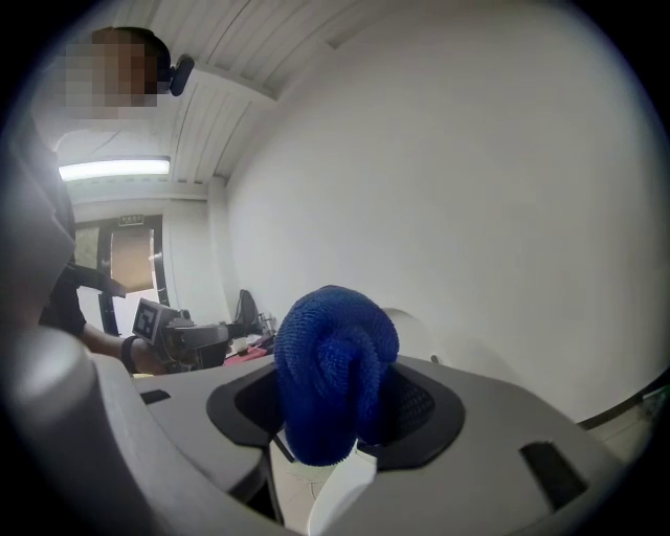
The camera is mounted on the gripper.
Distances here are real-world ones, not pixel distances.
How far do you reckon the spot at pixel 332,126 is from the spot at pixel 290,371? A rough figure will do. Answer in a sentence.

It's about 87 cm.

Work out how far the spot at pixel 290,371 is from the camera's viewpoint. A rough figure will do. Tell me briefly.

Looks like 7 cm.

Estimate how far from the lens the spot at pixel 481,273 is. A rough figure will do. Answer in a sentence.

Its depth is about 33 cm.

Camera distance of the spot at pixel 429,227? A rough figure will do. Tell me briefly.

41 cm from the camera.

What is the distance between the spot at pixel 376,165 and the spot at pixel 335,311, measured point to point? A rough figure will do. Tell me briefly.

roughly 58 cm

